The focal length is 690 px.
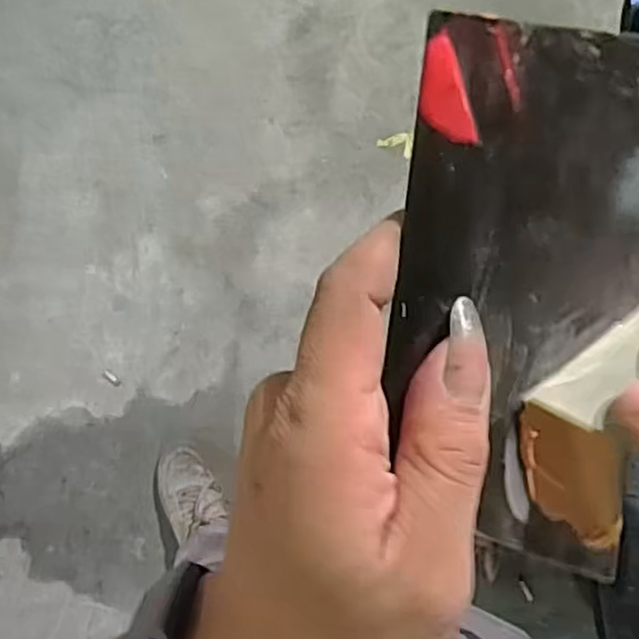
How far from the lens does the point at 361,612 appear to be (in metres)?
0.17

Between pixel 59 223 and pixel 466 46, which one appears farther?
pixel 59 223

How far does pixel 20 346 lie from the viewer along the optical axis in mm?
1237

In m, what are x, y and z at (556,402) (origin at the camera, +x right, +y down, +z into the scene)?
(0.063, 0.023, 0.194)

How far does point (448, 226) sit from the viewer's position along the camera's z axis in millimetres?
184

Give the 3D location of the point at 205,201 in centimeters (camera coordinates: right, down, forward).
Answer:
(-21.9, -22.3, 130.2)

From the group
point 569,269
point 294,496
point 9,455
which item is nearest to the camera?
point 294,496

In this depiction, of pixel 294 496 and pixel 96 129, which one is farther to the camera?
pixel 96 129

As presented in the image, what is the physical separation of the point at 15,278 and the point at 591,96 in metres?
1.25

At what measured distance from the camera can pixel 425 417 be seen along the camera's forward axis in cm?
18.1

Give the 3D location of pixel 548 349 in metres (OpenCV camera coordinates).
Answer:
(0.062, 0.009, 0.199)

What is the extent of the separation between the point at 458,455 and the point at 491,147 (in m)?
0.08

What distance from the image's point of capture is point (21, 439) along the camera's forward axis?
1213mm

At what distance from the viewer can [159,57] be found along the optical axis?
1.33m

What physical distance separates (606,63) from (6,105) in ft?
4.35

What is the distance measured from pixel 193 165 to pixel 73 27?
1.183ft

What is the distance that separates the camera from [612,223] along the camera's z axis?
0.643ft

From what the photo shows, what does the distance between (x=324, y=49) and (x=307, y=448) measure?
1.33m

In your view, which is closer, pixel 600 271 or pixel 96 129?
pixel 600 271

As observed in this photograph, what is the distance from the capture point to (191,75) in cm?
133.6

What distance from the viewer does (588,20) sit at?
137.6 cm

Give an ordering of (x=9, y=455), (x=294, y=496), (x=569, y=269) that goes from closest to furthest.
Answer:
(x=294, y=496) < (x=569, y=269) < (x=9, y=455)

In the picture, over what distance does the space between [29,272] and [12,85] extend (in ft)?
1.19
